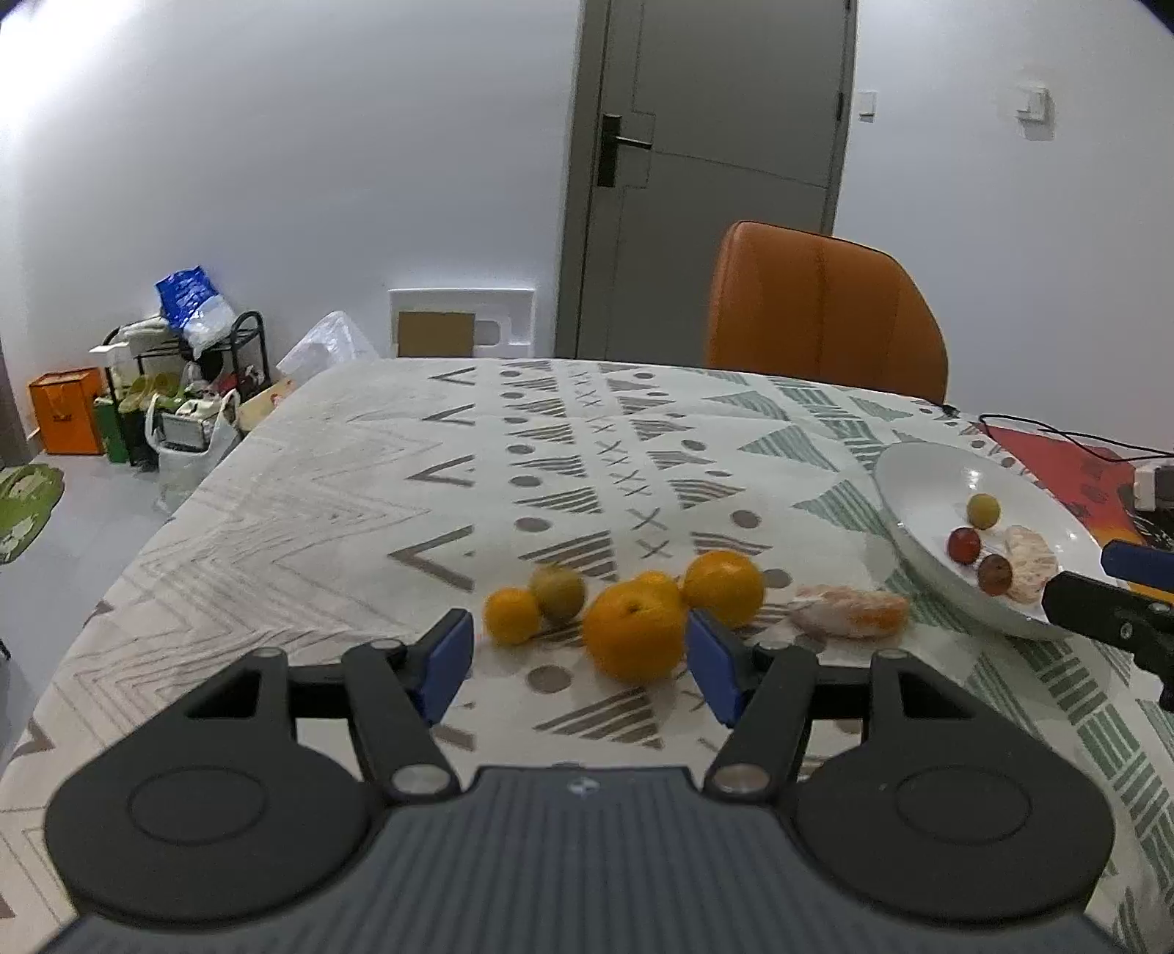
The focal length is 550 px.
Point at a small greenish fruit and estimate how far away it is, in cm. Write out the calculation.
Position in the image: (557, 593)
Endpoints: (546, 565), (574, 619)
Apparent size = sqrt((574 - 546)^2 + (619 - 565)^2) = 61 px
True size: about 2.7 cm
Distance = focal length * true size / apparent size = 550 * 2.7 / 61 = 24.3 cm
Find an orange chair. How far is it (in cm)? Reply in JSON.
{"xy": [822, 316], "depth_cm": 78.8}
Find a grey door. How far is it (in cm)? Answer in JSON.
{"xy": [704, 177], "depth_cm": 144.9}
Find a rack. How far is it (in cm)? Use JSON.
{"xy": [251, 328], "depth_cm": 151.5}
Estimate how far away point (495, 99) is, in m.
1.284
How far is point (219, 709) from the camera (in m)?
0.070
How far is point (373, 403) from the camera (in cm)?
41.6
